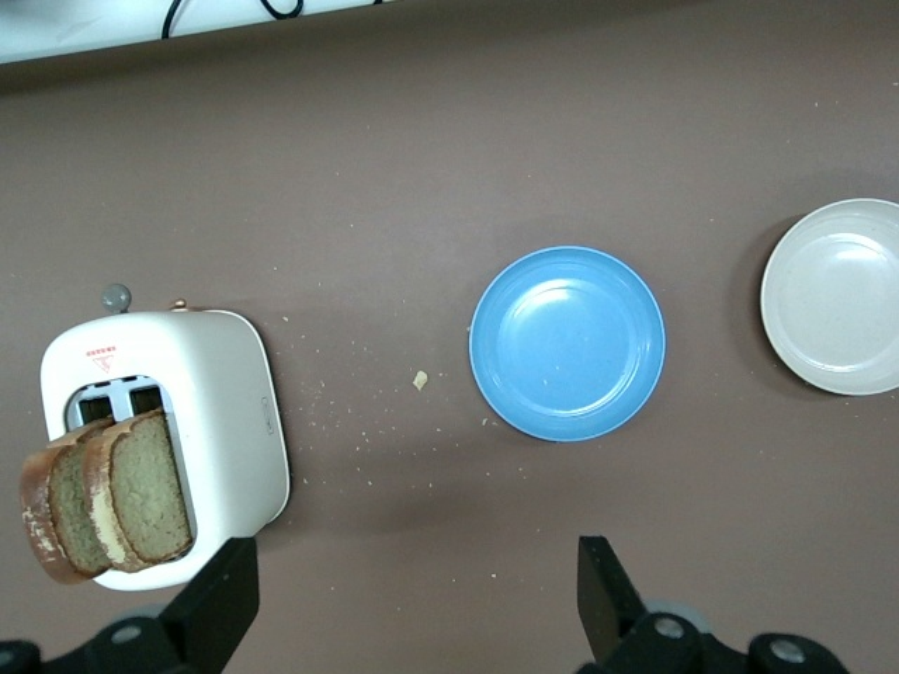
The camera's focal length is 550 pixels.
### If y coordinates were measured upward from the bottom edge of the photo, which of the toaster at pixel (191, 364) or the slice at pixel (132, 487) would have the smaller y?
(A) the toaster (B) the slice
B

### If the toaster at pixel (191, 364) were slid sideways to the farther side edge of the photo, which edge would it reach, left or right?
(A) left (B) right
B

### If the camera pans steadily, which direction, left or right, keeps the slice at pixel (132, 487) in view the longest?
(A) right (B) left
B

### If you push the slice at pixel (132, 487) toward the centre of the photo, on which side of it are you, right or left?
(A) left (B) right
A

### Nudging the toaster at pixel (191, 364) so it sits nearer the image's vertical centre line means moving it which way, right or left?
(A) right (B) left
A

